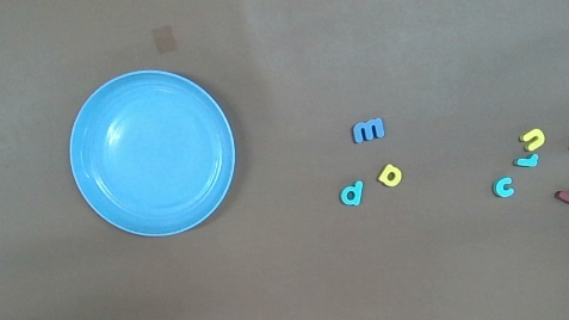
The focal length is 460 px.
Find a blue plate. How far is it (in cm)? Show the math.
Pixel: (152, 137)
Opposite edges: (70, 153), (234, 153)
Span in pixels = 234 - 70 = 164 px
Physical span: about 19.5 cm
Distance = focal length * physical span / span in pixels = 460 * 19.5 / 164 = 54.7 cm
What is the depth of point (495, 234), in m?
0.603
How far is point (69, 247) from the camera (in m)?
0.594
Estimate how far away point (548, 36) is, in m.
0.559
